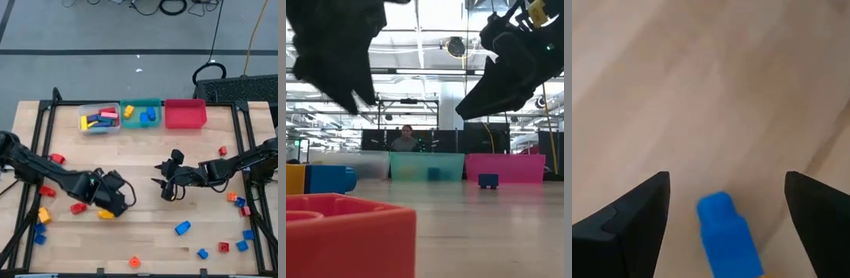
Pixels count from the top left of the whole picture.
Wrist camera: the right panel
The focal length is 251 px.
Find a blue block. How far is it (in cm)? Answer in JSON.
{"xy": [725, 232], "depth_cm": 16.7}
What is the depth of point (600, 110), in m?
0.209
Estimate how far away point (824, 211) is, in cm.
7.5
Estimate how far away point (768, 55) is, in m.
0.225
